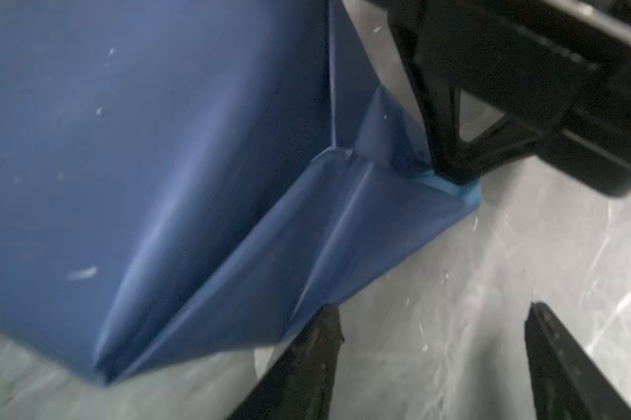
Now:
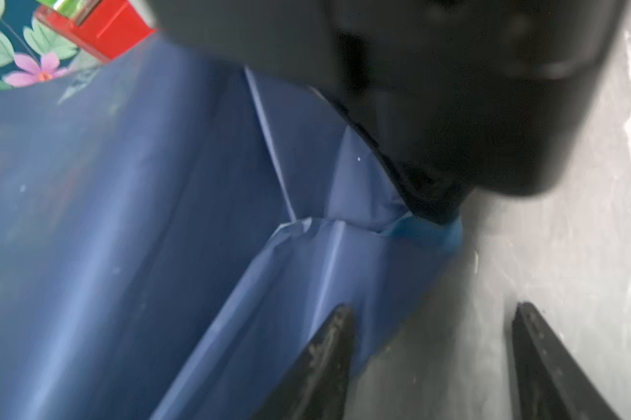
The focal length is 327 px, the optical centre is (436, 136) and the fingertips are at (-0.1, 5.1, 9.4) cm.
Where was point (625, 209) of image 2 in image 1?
[600, 210]
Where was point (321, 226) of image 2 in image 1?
[356, 159]
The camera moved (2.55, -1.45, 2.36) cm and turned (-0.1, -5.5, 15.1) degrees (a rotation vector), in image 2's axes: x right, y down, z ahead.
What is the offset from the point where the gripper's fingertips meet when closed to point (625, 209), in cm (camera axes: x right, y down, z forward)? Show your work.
Match in image 1: (600, 210)
Lens distortion: small
Without the rotation = (600, 210) rotated by (0.1, 5.5, -15.1) degrees = (656, 162)
Disparity in y = 162 - 209 = -47 px
Pixels from centre = 162 - 136 = 26 px
Depth = (focal length * move down - pixels from centre * move ahead) / disparity = (327 * (-1.45) - 26 * 2.36) / (-47) = (-474.15 - 61.36) / (-47) = -535.51 / (-47) = 11.4 cm
Right of the camera: about 6.7 cm
Down from the camera: about 2.4 cm
From the fingertips = (right, down, depth) - fingertips = (6.7, 2.4, 11.4) - (-0.1, 5.1, 9.4) = (6.8, -2.7, 2.0) cm
Between the fingers? no
